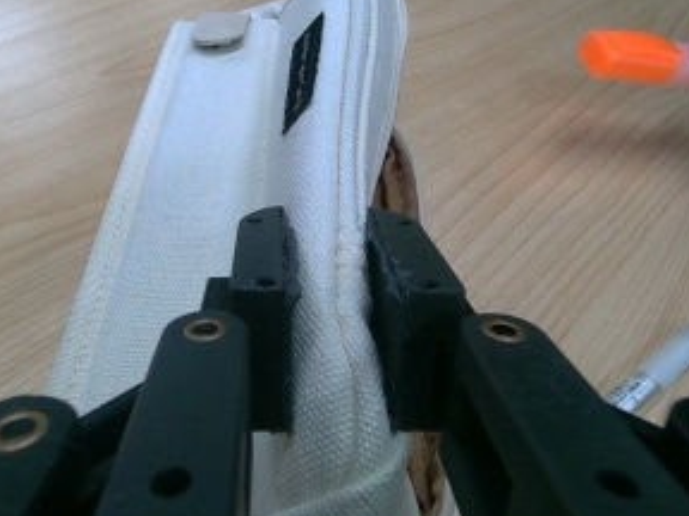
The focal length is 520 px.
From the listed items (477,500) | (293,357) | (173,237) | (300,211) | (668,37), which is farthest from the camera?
(668,37)

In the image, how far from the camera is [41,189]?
199 mm

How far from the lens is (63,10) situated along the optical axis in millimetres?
261

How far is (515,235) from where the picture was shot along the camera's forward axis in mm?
245

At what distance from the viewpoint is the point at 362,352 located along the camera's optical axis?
94mm

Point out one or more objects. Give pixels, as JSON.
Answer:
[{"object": "open case", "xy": [264, 163]}]

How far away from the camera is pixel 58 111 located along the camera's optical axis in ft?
0.732

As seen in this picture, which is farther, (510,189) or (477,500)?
(510,189)

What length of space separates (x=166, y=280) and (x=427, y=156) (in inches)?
5.68

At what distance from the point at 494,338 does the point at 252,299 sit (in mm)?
37

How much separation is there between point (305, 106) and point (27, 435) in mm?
116

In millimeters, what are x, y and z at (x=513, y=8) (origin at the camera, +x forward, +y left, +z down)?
(359, -111, -167)

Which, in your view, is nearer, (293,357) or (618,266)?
(293,357)

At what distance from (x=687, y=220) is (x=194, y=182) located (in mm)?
243

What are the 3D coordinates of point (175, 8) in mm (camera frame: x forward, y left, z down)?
(282, 94, -140)

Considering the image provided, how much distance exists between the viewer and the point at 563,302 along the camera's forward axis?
0.230 m

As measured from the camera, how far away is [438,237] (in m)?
0.233

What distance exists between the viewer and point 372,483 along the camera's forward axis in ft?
0.285
